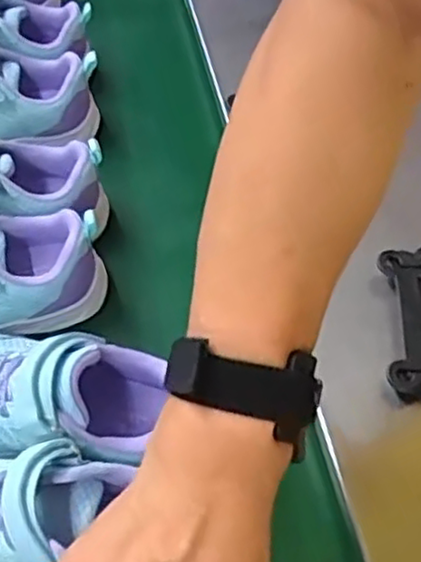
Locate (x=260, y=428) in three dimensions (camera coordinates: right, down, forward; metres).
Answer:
(0.019, 0.055, 0.275)

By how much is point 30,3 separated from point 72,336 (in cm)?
37.9

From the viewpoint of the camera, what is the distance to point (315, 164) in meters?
0.27

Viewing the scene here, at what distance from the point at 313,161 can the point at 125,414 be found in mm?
234

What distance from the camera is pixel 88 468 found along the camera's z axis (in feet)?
1.23

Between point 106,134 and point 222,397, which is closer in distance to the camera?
point 222,397

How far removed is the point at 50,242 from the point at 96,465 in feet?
0.60

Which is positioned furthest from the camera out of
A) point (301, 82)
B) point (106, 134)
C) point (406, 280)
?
point (106, 134)

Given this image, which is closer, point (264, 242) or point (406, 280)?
point (264, 242)

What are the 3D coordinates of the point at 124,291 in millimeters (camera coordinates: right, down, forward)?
(-61, 7, 500)

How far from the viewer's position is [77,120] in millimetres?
579

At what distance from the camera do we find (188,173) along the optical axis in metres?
0.60

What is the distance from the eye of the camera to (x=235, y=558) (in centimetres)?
27.5

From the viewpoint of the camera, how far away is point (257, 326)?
0.28 meters

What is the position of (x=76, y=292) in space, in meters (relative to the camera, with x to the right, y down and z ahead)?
(-0.091, 0.007, 0.475)

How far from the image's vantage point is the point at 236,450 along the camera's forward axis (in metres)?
0.28

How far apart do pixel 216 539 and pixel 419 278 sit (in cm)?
27.2

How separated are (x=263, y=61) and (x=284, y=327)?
109 mm

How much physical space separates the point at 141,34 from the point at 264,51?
455 mm

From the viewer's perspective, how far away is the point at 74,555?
28.4 cm

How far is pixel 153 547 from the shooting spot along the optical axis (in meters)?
0.27

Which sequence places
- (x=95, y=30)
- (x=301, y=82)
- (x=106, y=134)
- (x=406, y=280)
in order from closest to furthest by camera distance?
(x=301, y=82)
(x=406, y=280)
(x=106, y=134)
(x=95, y=30)
